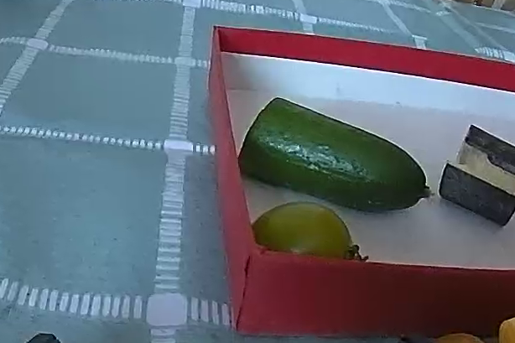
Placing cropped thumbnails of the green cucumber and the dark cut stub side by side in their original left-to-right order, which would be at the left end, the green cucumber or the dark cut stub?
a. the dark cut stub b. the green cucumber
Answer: b.
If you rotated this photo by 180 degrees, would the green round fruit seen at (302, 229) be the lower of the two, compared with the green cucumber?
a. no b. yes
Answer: a.
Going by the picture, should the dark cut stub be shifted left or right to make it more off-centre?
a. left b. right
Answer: b.
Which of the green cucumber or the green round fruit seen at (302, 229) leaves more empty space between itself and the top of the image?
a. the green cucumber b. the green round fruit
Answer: b.
